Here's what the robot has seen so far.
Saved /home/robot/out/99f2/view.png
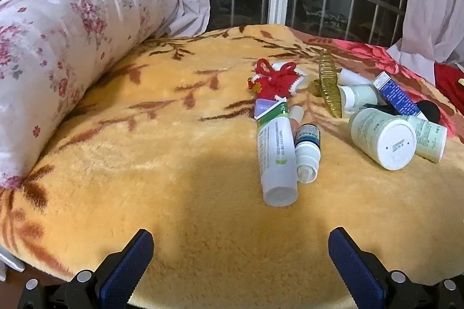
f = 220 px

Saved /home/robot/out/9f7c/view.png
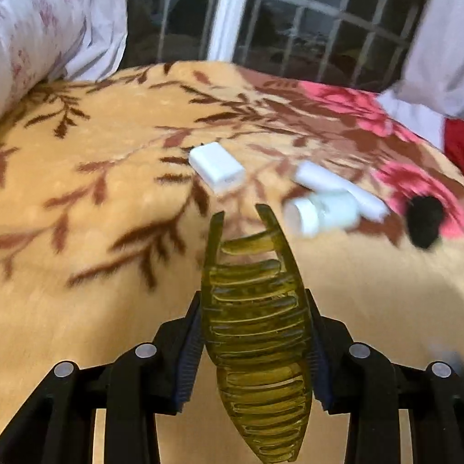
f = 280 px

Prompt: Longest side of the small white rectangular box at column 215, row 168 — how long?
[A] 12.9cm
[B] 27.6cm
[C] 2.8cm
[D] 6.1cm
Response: [D]

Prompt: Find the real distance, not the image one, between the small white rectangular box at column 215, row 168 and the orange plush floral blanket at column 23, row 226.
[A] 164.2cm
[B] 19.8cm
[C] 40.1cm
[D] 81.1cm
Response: [B]

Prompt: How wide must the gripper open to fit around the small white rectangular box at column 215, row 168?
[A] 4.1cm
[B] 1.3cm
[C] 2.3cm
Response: [A]

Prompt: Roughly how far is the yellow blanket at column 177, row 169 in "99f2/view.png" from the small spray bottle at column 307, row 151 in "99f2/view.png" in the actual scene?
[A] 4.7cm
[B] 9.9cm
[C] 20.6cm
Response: [B]

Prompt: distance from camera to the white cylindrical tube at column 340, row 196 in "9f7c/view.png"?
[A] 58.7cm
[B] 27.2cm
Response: [B]

